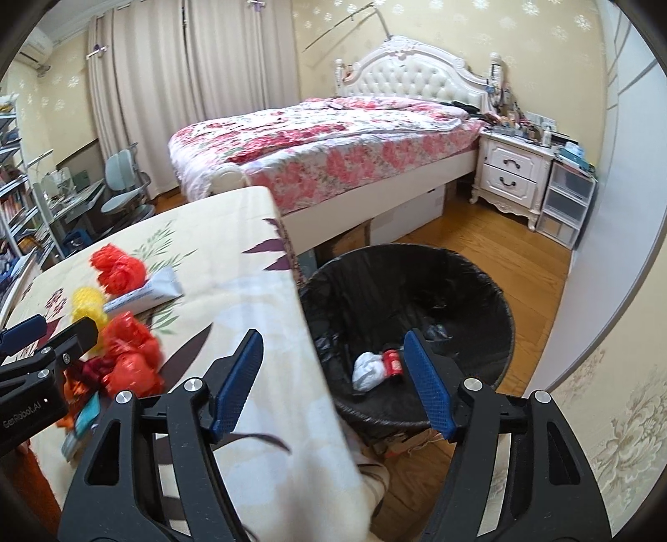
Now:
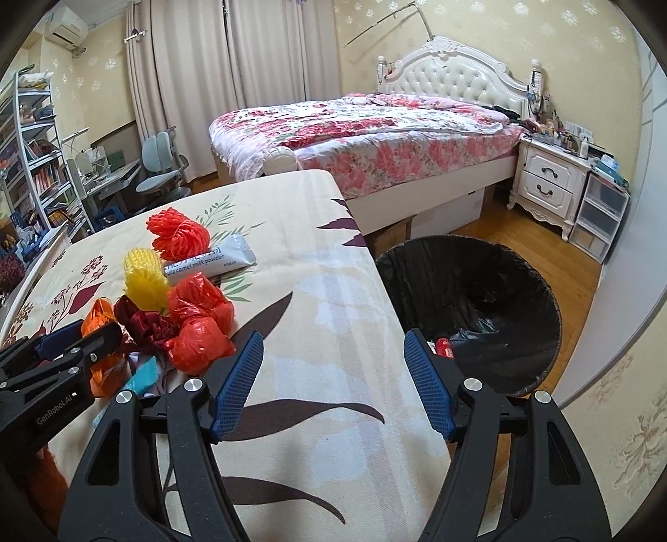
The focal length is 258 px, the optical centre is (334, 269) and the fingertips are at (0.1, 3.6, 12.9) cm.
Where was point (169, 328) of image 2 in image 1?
[108, 364]
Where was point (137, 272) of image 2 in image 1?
[79, 313]
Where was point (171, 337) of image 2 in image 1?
[108, 372]
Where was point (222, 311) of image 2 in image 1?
[149, 347]
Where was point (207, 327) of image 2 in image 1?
[136, 364]
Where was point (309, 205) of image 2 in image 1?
[240, 228]
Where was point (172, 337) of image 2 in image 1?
[108, 372]
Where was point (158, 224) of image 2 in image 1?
[98, 262]
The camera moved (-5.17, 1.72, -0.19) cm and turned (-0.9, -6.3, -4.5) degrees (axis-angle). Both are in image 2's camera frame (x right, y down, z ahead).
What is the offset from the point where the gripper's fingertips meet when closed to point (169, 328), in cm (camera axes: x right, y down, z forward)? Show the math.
In image 1: (108, 364)
Lens distortion: too large to triangulate
Depth by eye ≈ 15.6 cm
Right of the camera ≈ -12.0 cm
Down from the camera ≈ 4.3 cm
Offset = (right, down, depth) - fingertips = (-12.0, 4.3, 15.6) - (0.1, 3.6, 12.9) = (-12.1, 0.7, 2.7) cm
Between the fingers? no
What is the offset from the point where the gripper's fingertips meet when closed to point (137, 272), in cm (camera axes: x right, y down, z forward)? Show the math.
In image 1: (79, 313)
Lens distortion: too large to triangulate
Depth by eye ≈ 17.7 cm
Right of the camera ≈ -17.3 cm
Down from the camera ≈ 0.3 cm
Offset = (right, down, depth) - fingertips = (-17.3, 0.3, 17.7) - (0.1, 3.6, 12.9) = (-17.4, -3.3, 4.8) cm
Between the fingers? no
